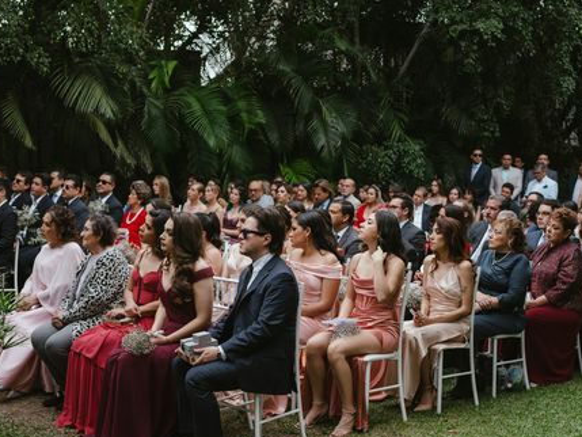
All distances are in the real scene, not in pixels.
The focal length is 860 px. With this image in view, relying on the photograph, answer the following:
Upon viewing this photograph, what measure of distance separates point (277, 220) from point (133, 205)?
18.1 feet

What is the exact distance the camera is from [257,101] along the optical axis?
15678mm

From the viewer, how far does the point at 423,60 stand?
60.6ft

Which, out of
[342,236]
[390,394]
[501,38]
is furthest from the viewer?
[501,38]

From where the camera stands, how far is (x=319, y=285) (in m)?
6.74

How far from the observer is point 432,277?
687 cm

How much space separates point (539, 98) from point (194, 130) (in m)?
8.37

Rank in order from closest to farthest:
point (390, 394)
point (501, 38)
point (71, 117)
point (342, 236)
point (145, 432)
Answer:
point (145, 432) < point (390, 394) < point (342, 236) < point (71, 117) < point (501, 38)

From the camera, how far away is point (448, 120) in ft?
59.1

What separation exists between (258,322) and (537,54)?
14277 millimetres

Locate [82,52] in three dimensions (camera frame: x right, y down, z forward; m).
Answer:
(-3.21, -2.56, 13.34)

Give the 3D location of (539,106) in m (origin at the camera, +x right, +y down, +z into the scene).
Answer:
(5.72, -2.58, 19.76)

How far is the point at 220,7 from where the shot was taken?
1666 centimetres

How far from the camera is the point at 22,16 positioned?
41.1ft

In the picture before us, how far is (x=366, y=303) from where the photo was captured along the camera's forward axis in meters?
6.49

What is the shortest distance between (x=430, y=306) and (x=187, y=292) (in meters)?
2.13

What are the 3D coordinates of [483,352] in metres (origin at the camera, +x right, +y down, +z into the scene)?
(1.67, 1.16, 7.39)

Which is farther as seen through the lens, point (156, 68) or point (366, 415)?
point (156, 68)

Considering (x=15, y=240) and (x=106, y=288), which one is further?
(x=15, y=240)

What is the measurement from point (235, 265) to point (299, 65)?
8.76 metres

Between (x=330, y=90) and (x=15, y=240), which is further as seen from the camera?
(x=330, y=90)

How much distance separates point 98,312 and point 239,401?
1.29 meters

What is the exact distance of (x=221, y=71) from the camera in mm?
17259
